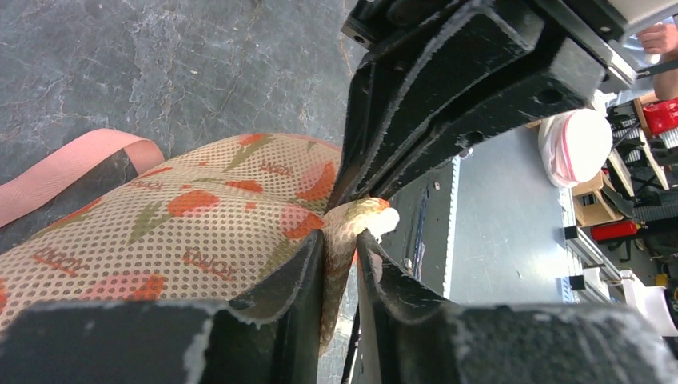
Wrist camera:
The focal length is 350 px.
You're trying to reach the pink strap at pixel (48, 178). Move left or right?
The pink strap at pixel (48, 178)? left.
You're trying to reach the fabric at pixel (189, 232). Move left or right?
The fabric at pixel (189, 232)? left.
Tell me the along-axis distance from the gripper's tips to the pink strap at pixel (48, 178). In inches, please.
2.3 inches ahead.
